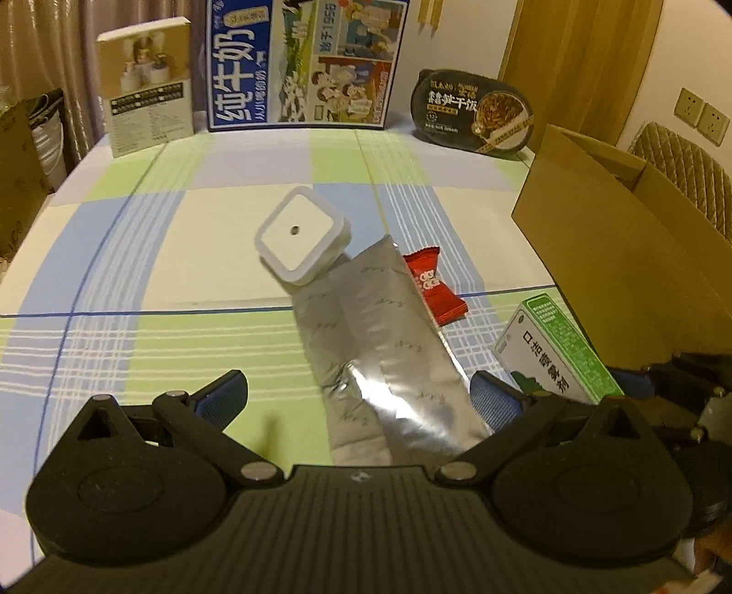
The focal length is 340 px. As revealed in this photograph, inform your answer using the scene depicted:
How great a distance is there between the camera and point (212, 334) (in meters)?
0.224

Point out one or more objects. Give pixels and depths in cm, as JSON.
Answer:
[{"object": "worktop", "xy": [137, 255], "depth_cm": 26.2}]

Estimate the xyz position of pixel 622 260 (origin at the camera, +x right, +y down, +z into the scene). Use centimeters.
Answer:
(21.6, -2.5, 21.9)

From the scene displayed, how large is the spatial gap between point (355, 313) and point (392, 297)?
0.082ft

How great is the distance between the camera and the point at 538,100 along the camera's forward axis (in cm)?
60.9

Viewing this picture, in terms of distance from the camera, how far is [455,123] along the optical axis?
476mm

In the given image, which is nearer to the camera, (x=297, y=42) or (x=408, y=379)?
(x=408, y=379)

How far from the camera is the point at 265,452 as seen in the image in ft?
0.577

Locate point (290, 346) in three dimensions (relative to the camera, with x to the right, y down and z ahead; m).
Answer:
(-0.047, 0.038, 0.228)

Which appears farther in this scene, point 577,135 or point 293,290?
point 577,135

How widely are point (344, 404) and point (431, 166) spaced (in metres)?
0.377

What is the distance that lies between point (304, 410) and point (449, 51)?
2.999 ft

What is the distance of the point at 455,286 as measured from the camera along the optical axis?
0.289 meters

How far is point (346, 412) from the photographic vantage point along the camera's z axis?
16.4 cm

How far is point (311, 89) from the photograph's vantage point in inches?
16.98

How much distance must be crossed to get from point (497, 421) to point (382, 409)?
0.063 metres

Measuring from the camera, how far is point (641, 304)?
20.0 centimetres

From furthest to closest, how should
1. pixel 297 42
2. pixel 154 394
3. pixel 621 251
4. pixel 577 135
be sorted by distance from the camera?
1. pixel 297 42
2. pixel 577 135
3. pixel 621 251
4. pixel 154 394
